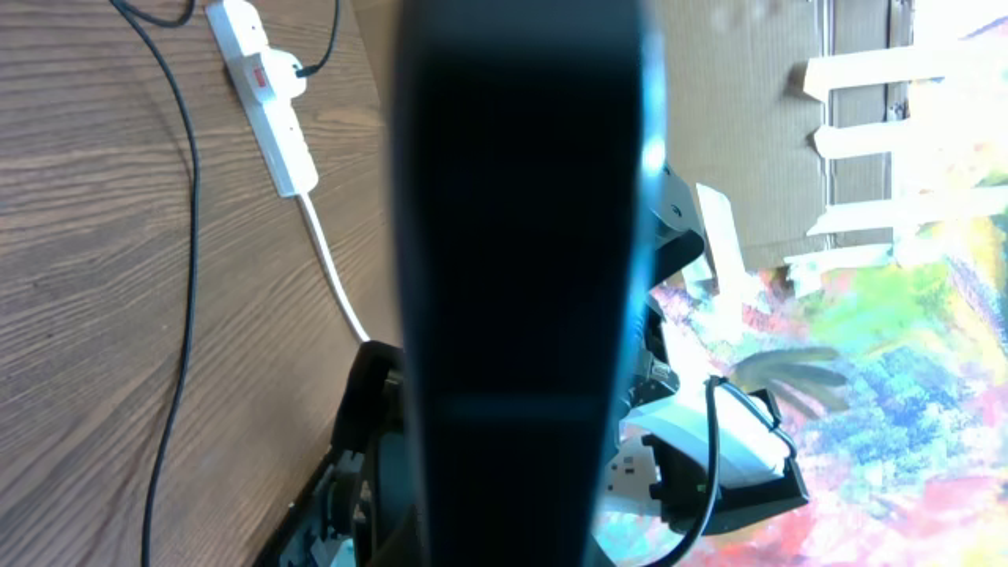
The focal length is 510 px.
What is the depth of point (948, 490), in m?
1.120
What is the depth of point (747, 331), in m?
1.032
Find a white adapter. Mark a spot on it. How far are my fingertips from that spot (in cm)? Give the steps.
Where the fingertips would meet: at (499, 466), depth ≈ 9.5 cm
White adapter: at (263, 68), depth ≈ 51.7 cm
Ahead = object depth - fingertip depth = 51.7 - 9.5 = 42.2 cm
Right of the fingertips ≈ -24.4 cm
Down from the fingertips ≈ -25.4 cm
Total distance = √(ahead² + right² + down²) = √(42.2² + (-24.4)² + (-25.4)²) = 55.0 cm
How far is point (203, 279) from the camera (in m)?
0.456
